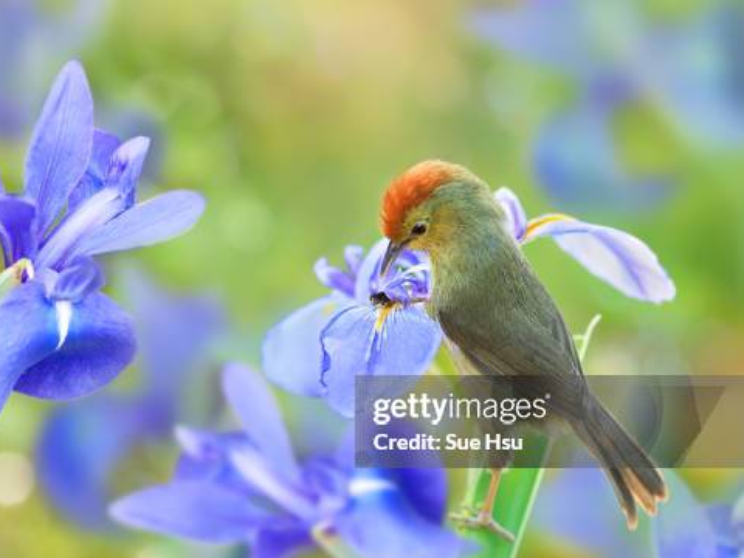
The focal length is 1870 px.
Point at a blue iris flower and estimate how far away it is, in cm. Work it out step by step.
Pixel: (403, 293)
Endpoints: (264, 358), (636, 237)
Size in the image = √((636 - 264)² + (358 - 237)²) = 391 px
Physical size ≈ 9.4 cm
Depth = focal length × physical size / size in the image = 1870 × 9.4 / 391 = 45.0 cm
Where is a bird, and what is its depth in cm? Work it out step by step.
Pixel: (504, 321)
Endpoints: (408, 169), (634, 526)
Size in the image = √((634 - 408)² + (526 - 169)²) = 423 px
Physical size ≈ 9.9 cm
Depth = focal length × physical size / size in the image = 1870 × 9.9 / 423 = 43.8 cm
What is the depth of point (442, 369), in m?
0.465
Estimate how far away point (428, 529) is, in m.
0.463
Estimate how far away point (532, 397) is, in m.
0.446
